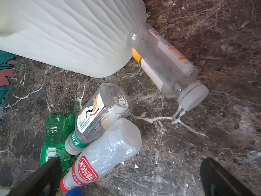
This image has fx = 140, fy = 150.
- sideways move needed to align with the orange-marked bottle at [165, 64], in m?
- 0.052 m right, roughly.
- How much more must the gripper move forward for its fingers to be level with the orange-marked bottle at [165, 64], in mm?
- Still 123 mm.
